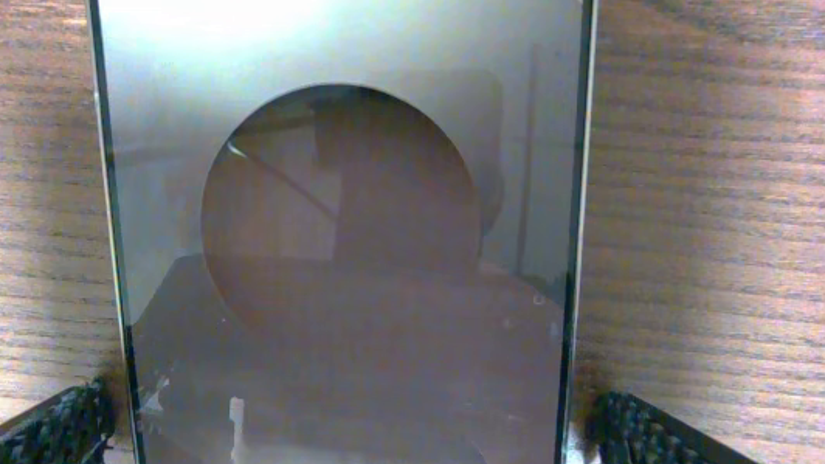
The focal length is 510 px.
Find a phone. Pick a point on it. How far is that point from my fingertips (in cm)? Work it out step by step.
Where the fingertips would meet: pixel (358, 421), depth: about 9.5 cm
Phone: pixel (345, 103), depth: about 7.9 cm
Forward = object depth - fingertip depth = 7.9 - 9.5 = -1.6 cm
Right of the fingertips: about -0.2 cm
Down from the fingertips: about -5.5 cm
Total distance = sqrt(forward^2 + right^2 + down^2) = sqrt((-1.6)^2 + (-0.2)^2 + (-5.5)^2) = 5.7 cm
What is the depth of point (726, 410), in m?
0.095
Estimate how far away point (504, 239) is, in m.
0.083
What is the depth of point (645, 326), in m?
0.093
